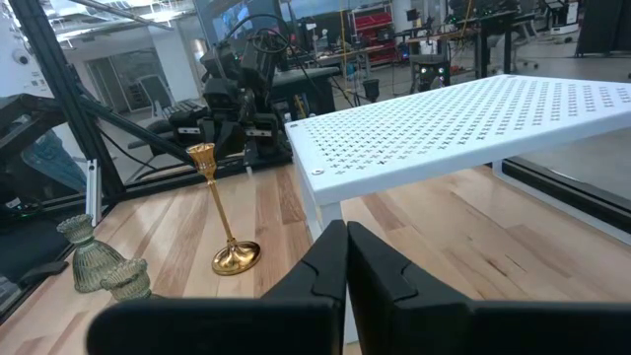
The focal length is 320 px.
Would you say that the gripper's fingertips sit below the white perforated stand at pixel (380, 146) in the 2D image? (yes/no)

yes

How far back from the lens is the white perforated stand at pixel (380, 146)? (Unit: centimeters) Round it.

27

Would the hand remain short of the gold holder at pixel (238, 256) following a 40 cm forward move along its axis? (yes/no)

no

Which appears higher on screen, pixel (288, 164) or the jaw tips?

pixel (288, 164)

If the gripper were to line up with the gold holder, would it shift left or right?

left

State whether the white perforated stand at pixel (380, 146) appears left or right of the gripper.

right

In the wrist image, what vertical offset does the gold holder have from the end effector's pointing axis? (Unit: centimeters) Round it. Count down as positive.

19

